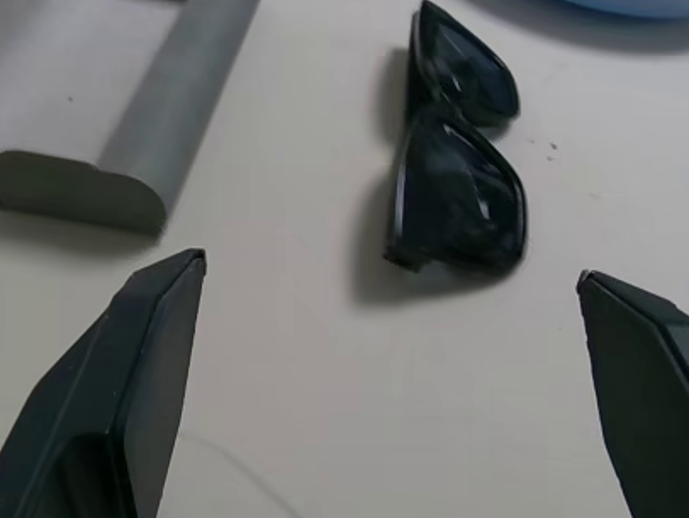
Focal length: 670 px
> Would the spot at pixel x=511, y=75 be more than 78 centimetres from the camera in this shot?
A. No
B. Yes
A.
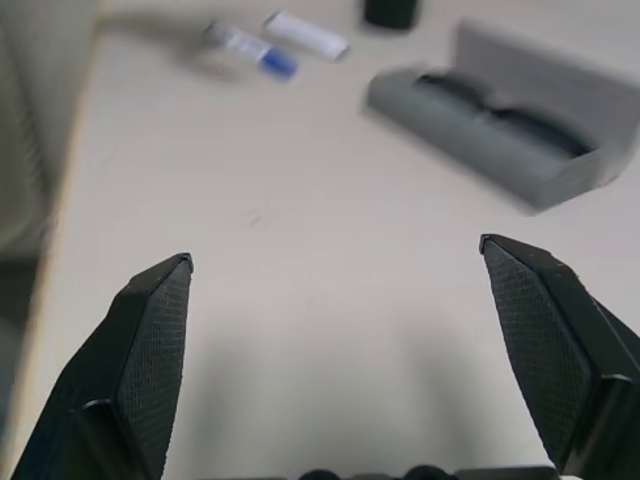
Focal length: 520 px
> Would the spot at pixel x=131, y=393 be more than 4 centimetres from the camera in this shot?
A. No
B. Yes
B.
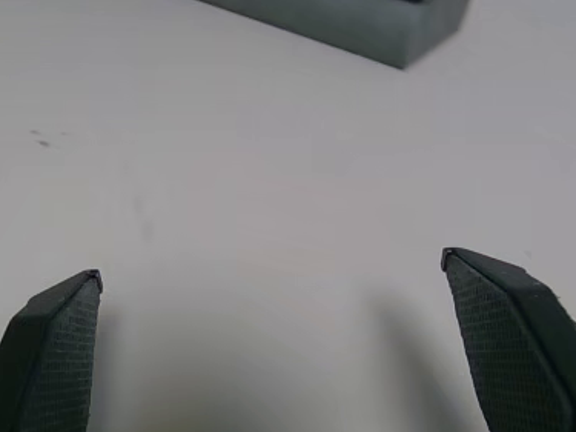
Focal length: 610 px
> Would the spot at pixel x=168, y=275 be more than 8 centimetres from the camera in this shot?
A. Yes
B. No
A.
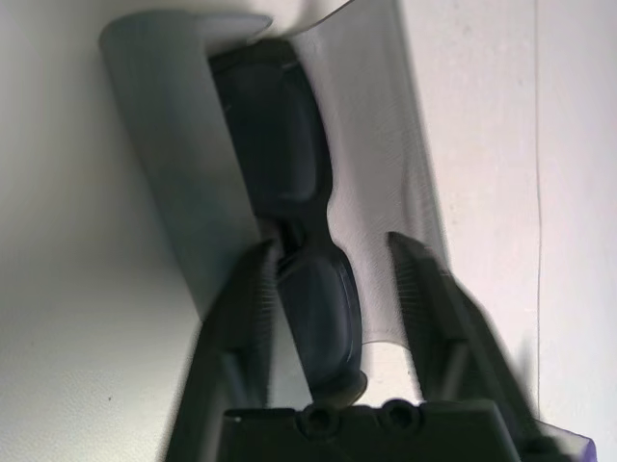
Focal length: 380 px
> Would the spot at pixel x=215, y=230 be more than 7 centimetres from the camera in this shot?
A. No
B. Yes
B.
